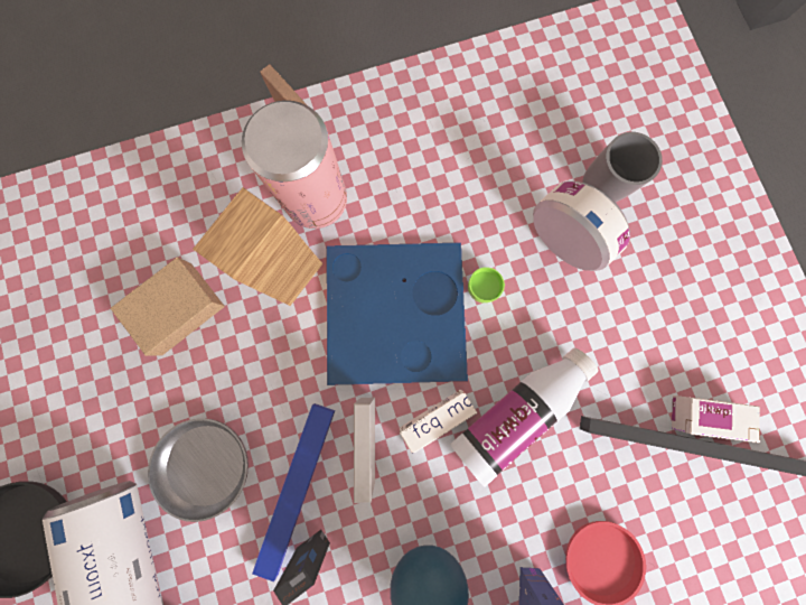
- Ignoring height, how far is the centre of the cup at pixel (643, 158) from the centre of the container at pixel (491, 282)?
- 172 millimetres
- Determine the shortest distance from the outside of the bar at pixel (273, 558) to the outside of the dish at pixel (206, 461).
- 34 millimetres
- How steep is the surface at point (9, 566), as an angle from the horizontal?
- 0°
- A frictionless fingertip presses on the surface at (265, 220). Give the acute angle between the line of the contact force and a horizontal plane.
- 90°
